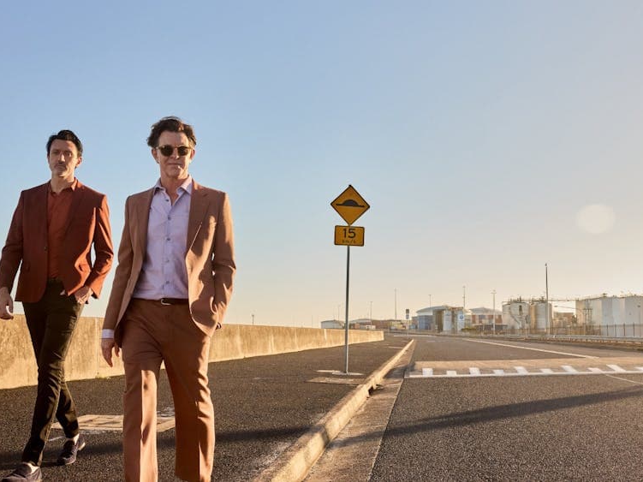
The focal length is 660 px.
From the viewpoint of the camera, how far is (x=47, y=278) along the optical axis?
4.14m

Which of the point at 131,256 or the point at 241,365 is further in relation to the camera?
the point at 241,365

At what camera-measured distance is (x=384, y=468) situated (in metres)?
4.81

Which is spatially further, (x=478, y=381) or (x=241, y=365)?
(x=241, y=365)

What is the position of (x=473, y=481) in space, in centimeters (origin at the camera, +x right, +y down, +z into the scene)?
(101, 161, 434)

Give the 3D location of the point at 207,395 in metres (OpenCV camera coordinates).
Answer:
(-0.57, 0.79, 3.37)

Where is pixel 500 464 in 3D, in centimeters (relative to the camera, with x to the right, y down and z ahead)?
(134, 167, 486)

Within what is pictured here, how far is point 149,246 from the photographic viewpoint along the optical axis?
339cm

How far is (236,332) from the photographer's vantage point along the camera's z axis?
1717 cm

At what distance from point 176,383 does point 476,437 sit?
3.65 m

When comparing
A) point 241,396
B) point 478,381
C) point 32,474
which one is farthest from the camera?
point 478,381

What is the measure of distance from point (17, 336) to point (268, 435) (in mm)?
4608

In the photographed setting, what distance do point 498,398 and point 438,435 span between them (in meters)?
3.30

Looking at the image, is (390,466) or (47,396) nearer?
(47,396)

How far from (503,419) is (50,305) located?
5040 millimetres

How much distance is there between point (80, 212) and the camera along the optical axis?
4.29m

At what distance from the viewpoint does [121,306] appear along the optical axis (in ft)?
10.9

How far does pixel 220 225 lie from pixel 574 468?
10.4 ft

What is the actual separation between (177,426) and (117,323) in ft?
1.95

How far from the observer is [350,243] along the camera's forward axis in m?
12.6

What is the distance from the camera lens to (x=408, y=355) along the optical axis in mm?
22746

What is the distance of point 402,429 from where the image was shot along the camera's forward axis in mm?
6583

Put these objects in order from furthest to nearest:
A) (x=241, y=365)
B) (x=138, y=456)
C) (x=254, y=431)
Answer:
(x=241, y=365) → (x=254, y=431) → (x=138, y=456)
